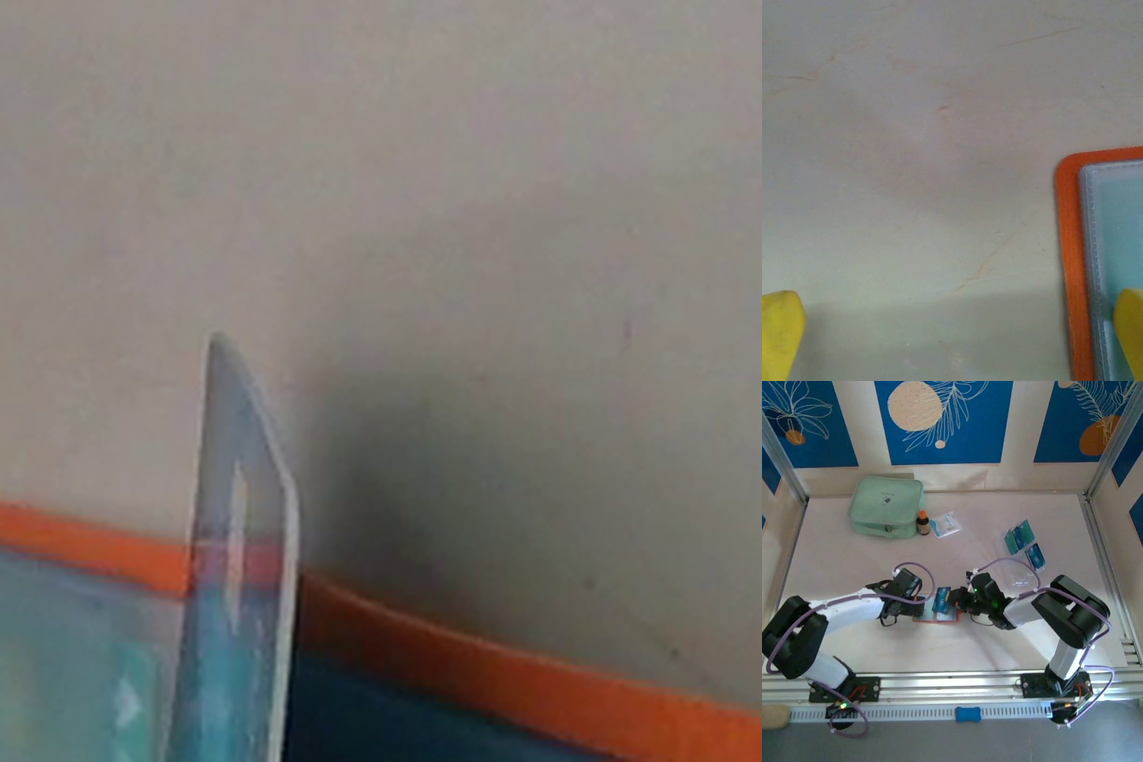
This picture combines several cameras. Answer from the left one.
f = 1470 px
Input: Camera-wise, the surface at (5, 487) or the surface at (364, 308), which is closer?
a) the surface at (364, 308)
b) the surface at (5, 487)
Output: a)
Input: For the surface at (704, 588) and the surface at (79, 267), which is farther from the camera?
a) the surface at (79, 267)
b) the surface at (704, 588)
Output: a)
Input: What depth would a depth sensor at the camera report for the surface at (390, 513)?
a) 7.5 centimeters
b) 12.2 centimeters
c) 19.9 centimeters
Output: b)
Input: What's the depth of the surface at (206, 599) in this frame?
a) 12.1 centimeters
b) 6.5 centimeters
Output: a)
Input: Find the real distance, not the image one, between the surface at (102, 427) and the surface at (390, 513).
a) 9.4 centimeters
b) 4.6 centimeters
Output: b)
Input: Based on this photo, what's the distance between the surface at (704, 588) and the surface at (206, 599)?
a) 7.3 centimeters
b) 4.2 centimeters
c) 2.5 centimeters
Output: b)
